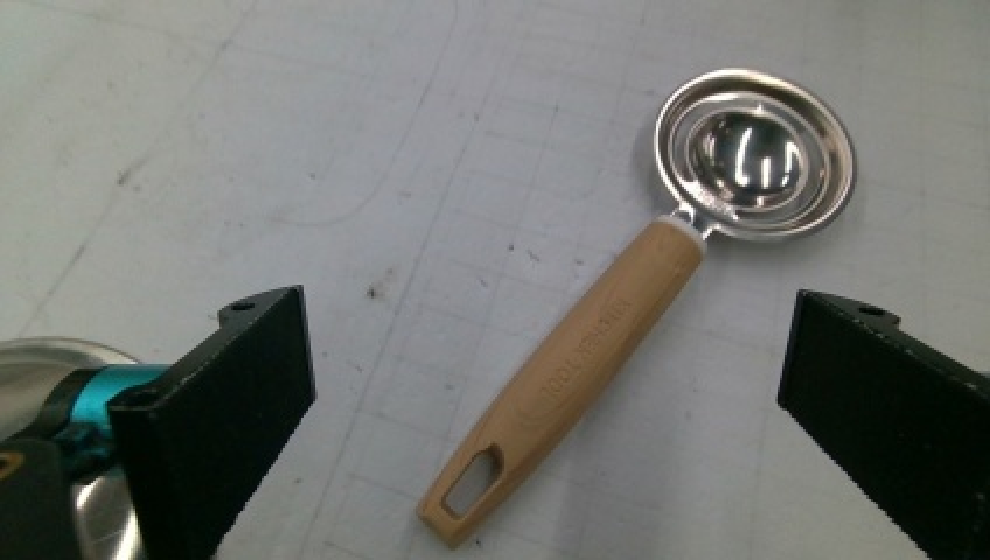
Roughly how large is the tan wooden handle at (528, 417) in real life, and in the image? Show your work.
Actual span ≈ 12.2 cm
Edges: (433, 529), (693, 226)
Span in pixels = √((693 - 433)² + (529 - 226)²) = 399 px
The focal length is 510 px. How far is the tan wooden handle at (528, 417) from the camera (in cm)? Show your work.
Distance = focal length · actual span / span in pixels = 510 · 12.2 / 399 = 15.6 cm
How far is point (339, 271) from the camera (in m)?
0.184
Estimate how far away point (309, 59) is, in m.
0.227
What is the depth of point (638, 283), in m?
0.159
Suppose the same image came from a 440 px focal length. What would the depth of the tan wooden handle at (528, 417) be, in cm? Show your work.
Distance = focal length · actual span / span in pixels = 440 · 12.2 / 399 = 13.5 cm
